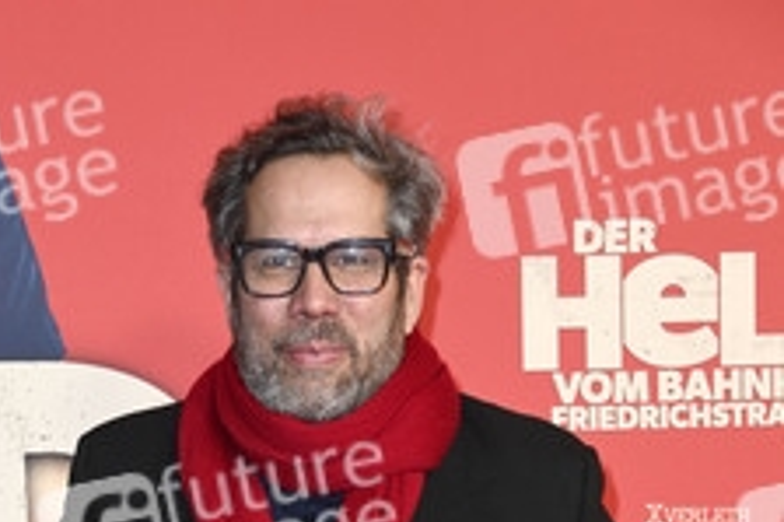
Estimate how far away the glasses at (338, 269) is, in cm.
292.0
